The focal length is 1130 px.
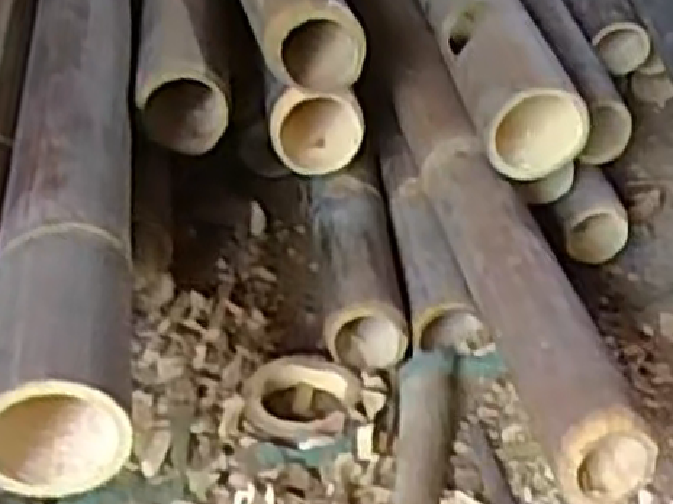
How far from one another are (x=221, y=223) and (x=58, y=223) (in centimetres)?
28.6

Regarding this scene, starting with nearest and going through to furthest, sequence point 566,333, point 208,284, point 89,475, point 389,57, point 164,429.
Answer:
1. point 89,475
2. point 566,333
3. point 164,429
4. point 208,284
5. point 389,57

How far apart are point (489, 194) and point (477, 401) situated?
0.14 metres

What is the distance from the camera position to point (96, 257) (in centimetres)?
61.8

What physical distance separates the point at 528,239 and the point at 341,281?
5.68 inches

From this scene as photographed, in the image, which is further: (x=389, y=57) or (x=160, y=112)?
(x=389, y=57)

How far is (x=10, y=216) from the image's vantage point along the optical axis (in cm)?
65.9

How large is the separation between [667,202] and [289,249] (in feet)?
1.11

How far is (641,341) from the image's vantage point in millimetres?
824

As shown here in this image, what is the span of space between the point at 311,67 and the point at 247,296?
17.4cm

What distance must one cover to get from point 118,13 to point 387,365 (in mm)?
339

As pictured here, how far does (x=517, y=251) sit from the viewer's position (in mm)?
719

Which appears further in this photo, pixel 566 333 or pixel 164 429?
pixel 164 429

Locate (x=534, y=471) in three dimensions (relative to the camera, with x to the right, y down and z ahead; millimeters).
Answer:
(123, 136, 707)

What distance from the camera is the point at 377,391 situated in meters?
0.74

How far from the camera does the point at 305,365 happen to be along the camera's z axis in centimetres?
76.3

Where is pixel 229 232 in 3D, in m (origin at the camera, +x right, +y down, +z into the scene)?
(-0.081, -0.016, 0.906)

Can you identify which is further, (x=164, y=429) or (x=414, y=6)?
(x=414, y=6)

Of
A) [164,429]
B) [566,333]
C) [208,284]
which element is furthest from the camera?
[208,284]

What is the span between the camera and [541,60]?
800 mm

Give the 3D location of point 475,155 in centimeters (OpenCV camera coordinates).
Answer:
(9.9, -6.9, 80.7)

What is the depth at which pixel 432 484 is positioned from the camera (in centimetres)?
68.4

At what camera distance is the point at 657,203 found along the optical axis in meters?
0.97
